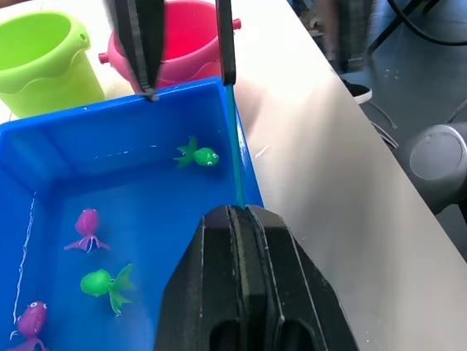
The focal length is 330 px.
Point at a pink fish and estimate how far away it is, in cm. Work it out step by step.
Position in the image: (86, 225)
Edge pixels: (81, 212), (88, 252)
Size in the image = √((88 - 81)² + (252 - 212)²) = 41 px
Physical size ≈ 3.3 cm
Depth = focal length · physical size / size in the image = 330 · 3.3 / 41 = 26.6 cm
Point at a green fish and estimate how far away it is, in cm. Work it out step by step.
Position in the image: (205, 156)
Edge pixels: (195, 137), (196, 161)
Size in the image = √((196 - 195)² + (161 - 137)²) = 24 px
Physical size ≈ 2.2 cm
Depth = focal length · physical size / size in the image = 330 · 2.2 / 24 = 30.3 cm
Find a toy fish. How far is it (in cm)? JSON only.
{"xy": [30, 323], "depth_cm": 21.1}
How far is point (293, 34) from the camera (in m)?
0.455
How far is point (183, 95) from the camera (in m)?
0.258
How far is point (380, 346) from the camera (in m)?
0.210
